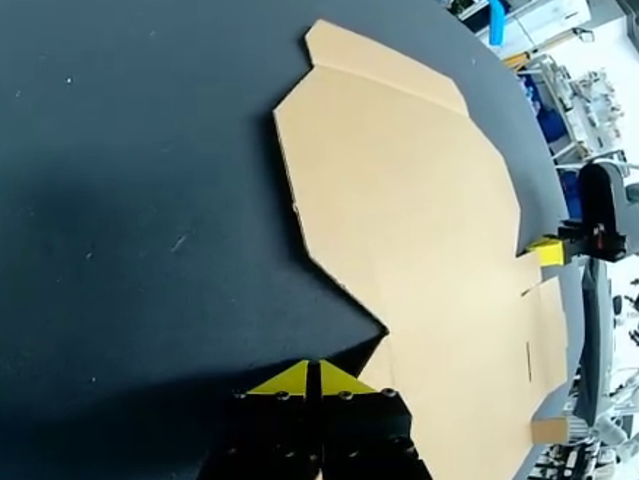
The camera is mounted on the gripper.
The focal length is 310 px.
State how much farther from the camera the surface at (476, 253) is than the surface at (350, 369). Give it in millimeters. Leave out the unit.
76
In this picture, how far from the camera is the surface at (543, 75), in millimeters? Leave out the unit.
2909
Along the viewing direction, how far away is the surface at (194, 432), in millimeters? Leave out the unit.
79
